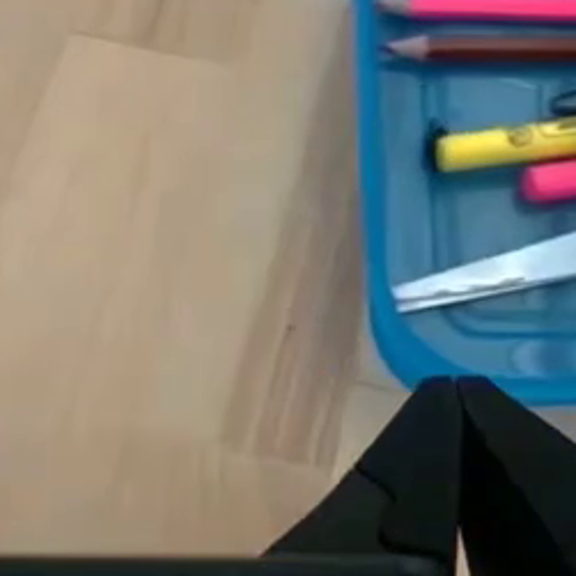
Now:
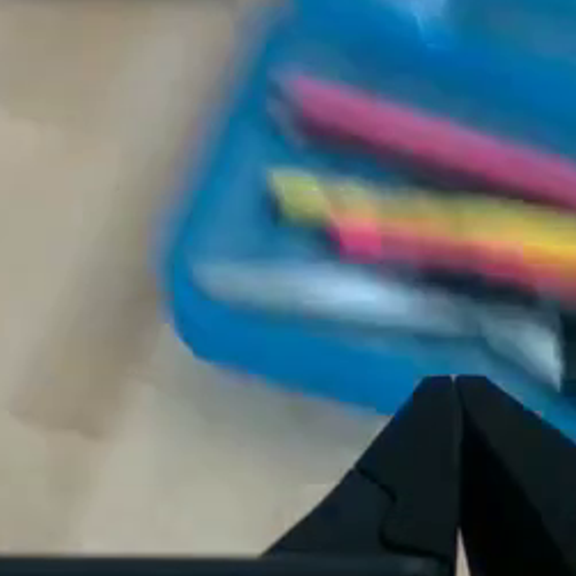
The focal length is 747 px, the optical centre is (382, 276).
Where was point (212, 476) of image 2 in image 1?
hidden
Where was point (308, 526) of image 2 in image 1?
on the gripper
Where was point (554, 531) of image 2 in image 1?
on the gripper
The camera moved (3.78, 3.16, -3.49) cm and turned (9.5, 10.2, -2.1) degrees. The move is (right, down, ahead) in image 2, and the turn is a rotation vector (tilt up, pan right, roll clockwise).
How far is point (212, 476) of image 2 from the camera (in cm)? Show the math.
In image 1: hidden, so can't triangulate
Depth ≈ 18.9 cm
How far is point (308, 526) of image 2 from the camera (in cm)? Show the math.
In image 1: it moves with the camera, so can't triangulate
Depth ≈ 6.3 cm
